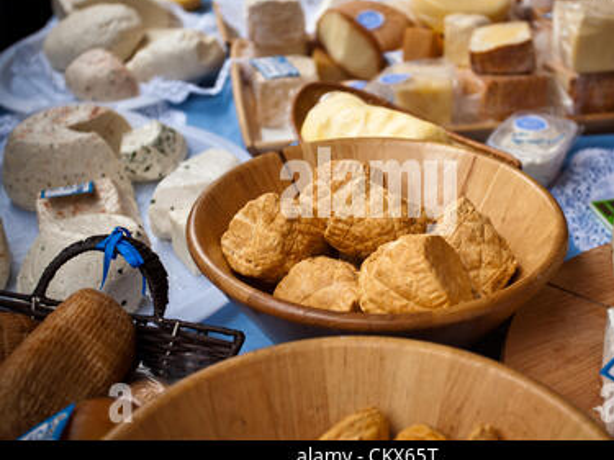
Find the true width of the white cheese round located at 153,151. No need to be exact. roughly 73 mm
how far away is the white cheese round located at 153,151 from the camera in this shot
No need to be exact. roughly 842 mm
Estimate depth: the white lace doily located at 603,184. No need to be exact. roughly 837 mm
